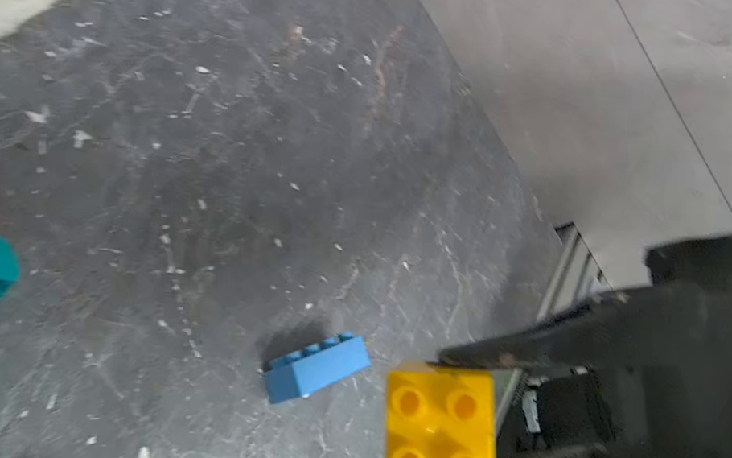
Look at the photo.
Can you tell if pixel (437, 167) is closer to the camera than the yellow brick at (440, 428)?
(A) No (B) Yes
(A)

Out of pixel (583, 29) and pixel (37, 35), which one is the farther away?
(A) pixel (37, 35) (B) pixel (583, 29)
(B)

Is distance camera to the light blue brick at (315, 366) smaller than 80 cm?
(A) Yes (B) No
(A)

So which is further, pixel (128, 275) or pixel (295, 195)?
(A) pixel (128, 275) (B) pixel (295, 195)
(B)

